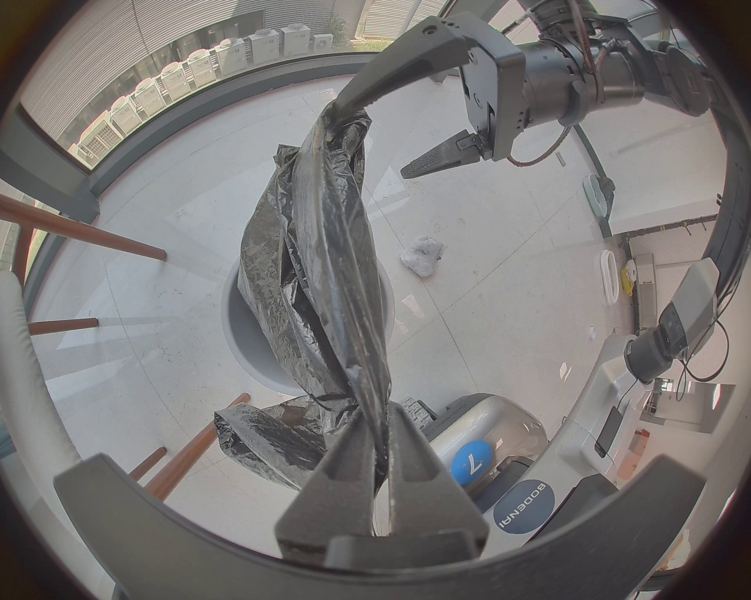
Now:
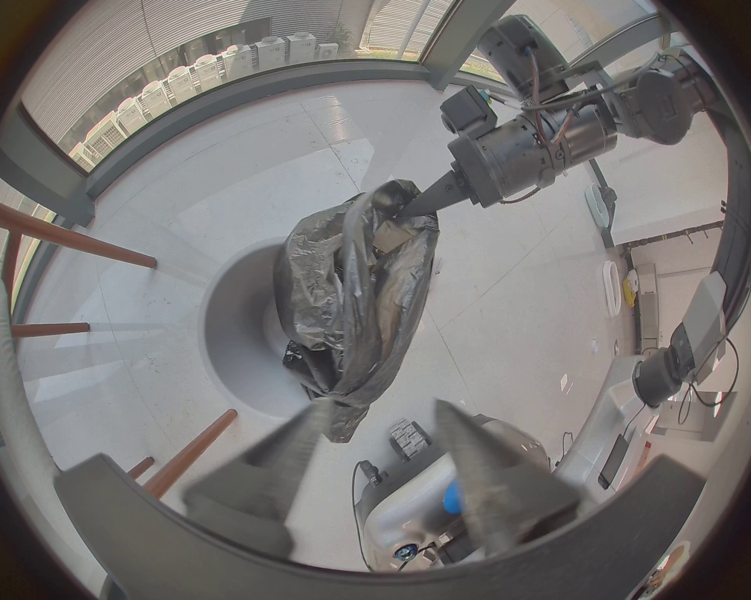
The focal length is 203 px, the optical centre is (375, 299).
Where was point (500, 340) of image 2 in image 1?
[499, 324]
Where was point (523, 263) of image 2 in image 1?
[520, 249]
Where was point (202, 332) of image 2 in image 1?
[226, 312]
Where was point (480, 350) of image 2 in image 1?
[480, 332]
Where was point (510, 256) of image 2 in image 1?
[508, 243]
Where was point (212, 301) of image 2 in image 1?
[234, 283]
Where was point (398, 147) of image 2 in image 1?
[398, 138]
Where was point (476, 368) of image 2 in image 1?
[476, 350]
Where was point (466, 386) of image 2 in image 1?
[467, 367]
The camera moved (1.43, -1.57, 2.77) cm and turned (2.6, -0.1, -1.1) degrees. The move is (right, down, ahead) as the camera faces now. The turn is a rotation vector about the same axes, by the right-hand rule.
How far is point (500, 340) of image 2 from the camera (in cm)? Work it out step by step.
In image 1: (499, 324)
Lens distortion: too large to triangulate
Depth ≈ 62.7 cm
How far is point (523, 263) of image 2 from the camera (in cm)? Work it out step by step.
In image 1: (520, 249)
Lens distortion: too large to triangulate
Depth ≈ 69.3 cm
